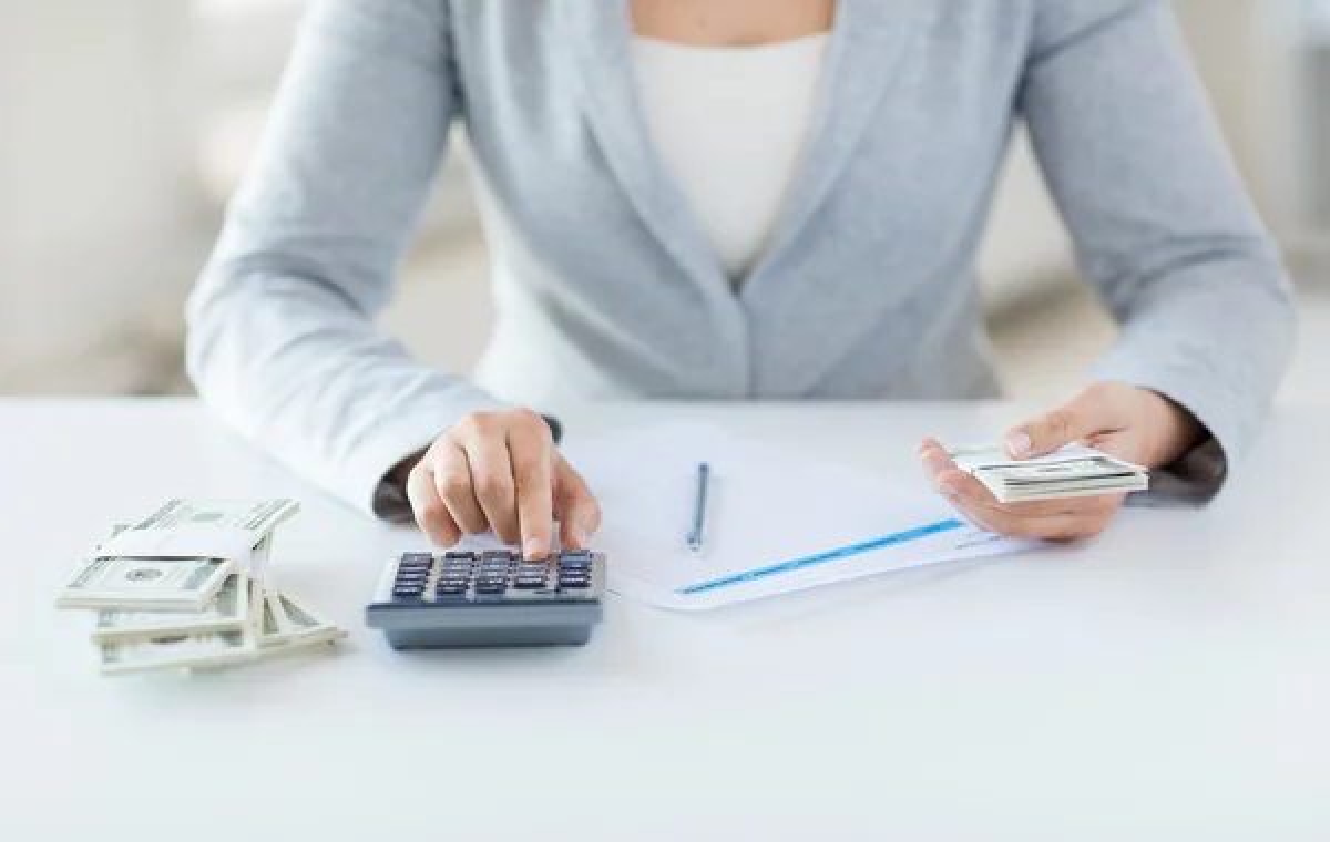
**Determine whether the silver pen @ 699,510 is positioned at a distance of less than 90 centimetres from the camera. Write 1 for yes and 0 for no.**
0

